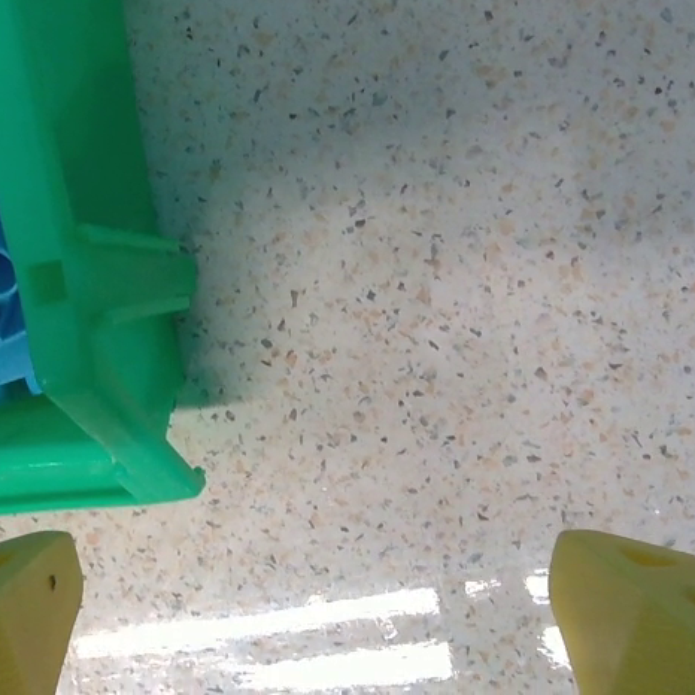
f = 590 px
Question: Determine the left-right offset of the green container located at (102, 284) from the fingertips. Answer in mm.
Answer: Estimate: 37 millimeters left.

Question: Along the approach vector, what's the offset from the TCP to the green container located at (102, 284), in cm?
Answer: Something like 2.8 centimeters.

